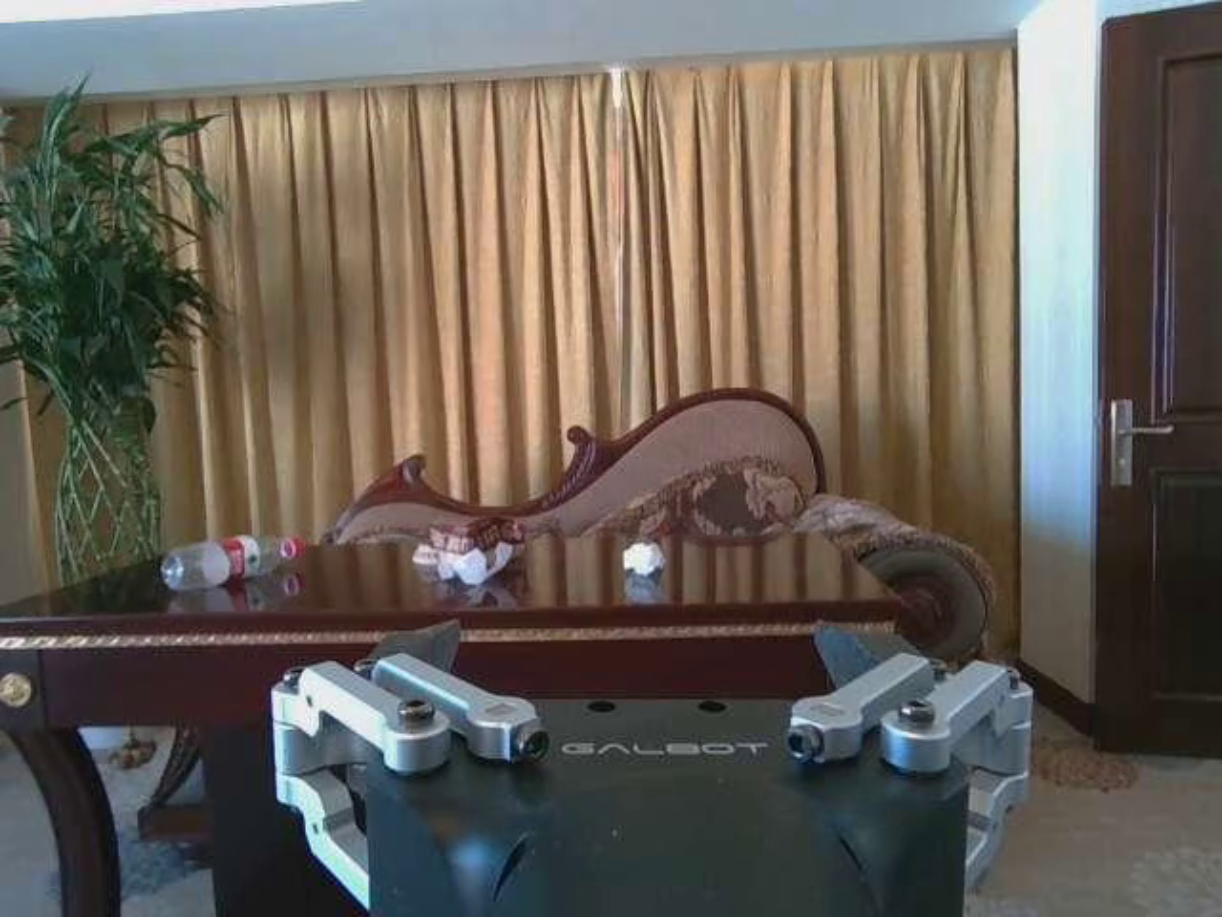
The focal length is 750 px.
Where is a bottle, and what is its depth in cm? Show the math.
Location: (201, 564)
Opposite edges: (161, 572), (300, 548)
Size in the image = sqrt((300 - 161)^2 + (572 - 548)^2) = 141 px
True size: about 20.7 cm
Depth = focal length * true size / size in the image = 750 * 20.7 / 141 = 110.1 cm
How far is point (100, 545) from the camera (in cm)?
248.5
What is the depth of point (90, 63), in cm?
254.9
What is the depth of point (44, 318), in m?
2.294
